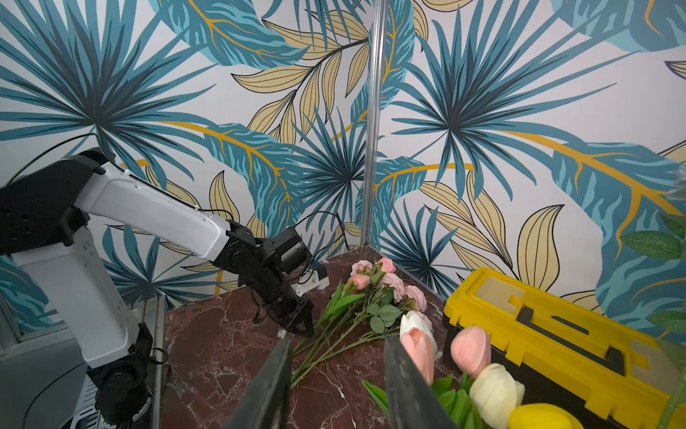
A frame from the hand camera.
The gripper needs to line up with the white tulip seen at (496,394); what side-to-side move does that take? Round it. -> right: 13 centimetres
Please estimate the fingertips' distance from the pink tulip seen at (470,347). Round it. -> 20 centimetres
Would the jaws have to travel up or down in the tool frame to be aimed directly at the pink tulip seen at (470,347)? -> down
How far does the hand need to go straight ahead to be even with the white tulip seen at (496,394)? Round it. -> 5 centimetres
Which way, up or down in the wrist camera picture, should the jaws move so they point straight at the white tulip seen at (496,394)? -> down
